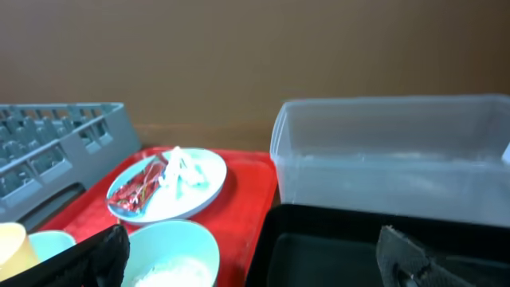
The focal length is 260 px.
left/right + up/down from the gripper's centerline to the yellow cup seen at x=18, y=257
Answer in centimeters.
left: 20.1 centimeters; down: 10.9 centimeters
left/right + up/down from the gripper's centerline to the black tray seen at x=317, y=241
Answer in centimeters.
right: 7.4 centimeters; down: 15.7 centimeters
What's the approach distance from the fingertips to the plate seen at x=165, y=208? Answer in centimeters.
approx. 22.7 centimeters
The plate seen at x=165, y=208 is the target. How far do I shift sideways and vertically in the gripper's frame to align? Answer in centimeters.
left: 12.7 centimeters; down: 16.9 centimeters
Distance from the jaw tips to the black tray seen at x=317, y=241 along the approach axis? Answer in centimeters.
approx. 15.3 centimeters
